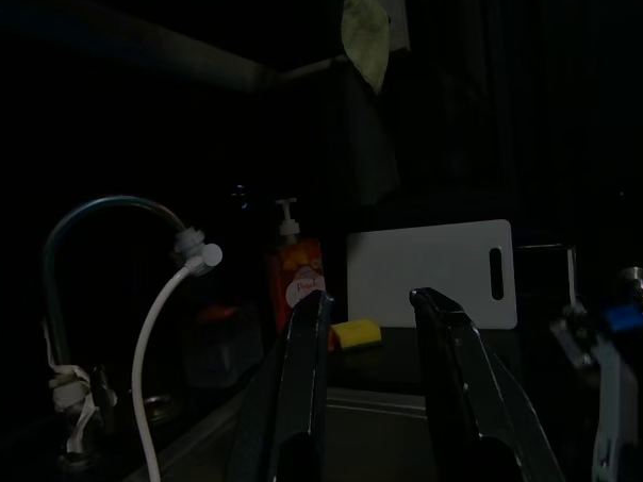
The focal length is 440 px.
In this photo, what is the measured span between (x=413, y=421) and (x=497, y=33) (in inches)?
26.41

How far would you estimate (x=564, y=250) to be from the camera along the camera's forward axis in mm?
719

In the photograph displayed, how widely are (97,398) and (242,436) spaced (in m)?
0.455

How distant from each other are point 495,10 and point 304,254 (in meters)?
0.554

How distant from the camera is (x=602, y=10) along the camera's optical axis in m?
0.689

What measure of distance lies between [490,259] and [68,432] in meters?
0.658

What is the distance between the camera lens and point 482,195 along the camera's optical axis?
78.6cm

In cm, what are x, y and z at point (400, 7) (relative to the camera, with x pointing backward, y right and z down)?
(-75.4, 14.0, -41.1)

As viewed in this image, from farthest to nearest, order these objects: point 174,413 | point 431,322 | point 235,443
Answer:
point 174,413 > point 431,322 > point 235,443

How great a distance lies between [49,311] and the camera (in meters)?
0.446

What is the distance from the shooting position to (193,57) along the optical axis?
73.0cm

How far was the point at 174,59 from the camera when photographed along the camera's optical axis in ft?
2.288

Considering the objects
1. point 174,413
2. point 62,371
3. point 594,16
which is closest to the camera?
point 62,371

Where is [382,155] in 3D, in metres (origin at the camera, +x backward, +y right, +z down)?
(-0.851, 0.121, -0.169)

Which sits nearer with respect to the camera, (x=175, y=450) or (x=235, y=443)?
(x=235, y=443)

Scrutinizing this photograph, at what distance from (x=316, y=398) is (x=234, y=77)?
82.7 cm

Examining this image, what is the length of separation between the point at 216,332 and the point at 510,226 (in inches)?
20.79

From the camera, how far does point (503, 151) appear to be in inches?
30.41

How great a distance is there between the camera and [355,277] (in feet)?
2.748

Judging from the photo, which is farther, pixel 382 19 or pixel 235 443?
pixel 382 19

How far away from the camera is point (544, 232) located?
29.04 inches

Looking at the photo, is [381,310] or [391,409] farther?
[381,310]

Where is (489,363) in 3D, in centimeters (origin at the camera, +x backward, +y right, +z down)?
(-7.7, 3.0, 2.2)
